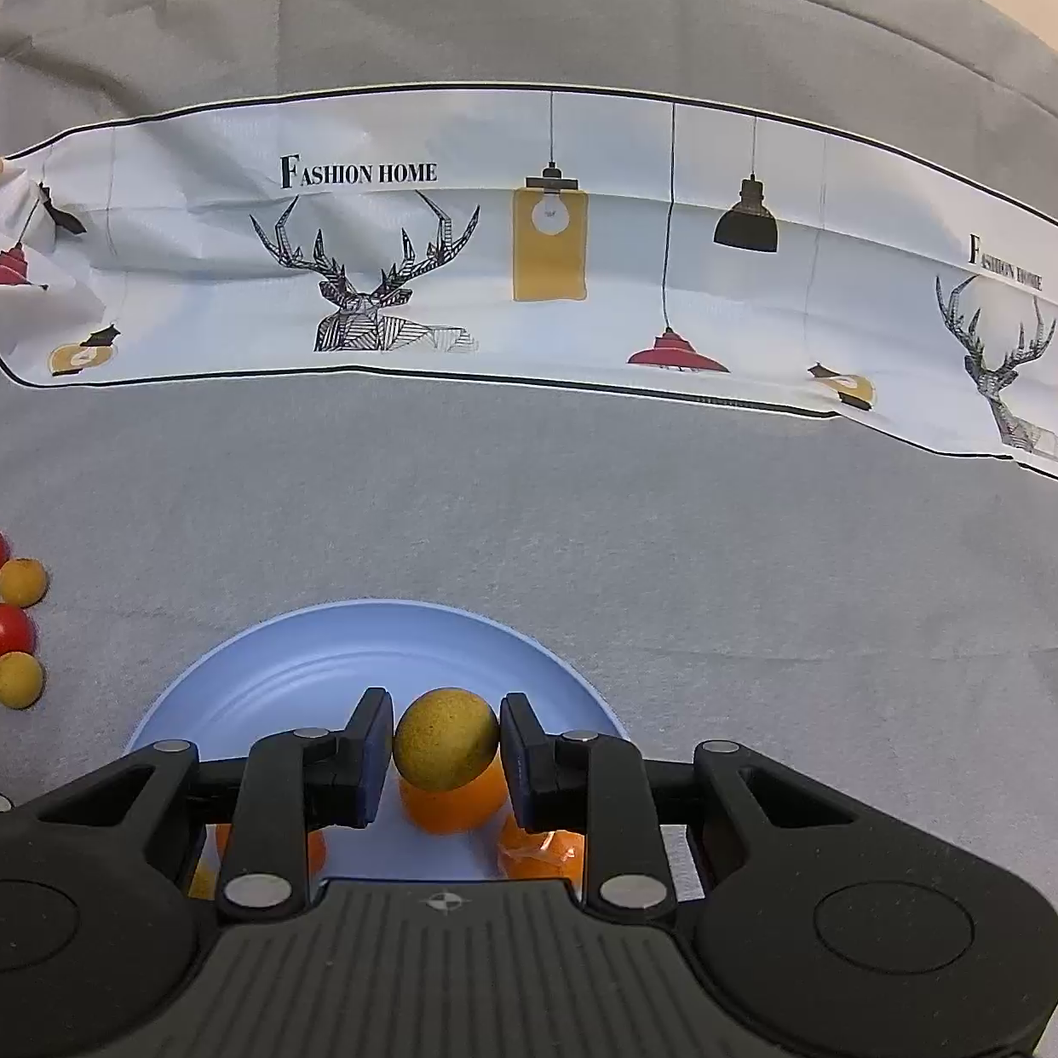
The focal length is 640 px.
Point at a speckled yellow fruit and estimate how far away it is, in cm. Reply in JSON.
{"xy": [445, 740], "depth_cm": 13.4}
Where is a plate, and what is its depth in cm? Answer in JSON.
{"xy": [304, 668], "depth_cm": 26.8}
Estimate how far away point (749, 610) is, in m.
0.297
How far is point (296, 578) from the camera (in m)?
0.313
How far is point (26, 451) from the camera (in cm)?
37.7
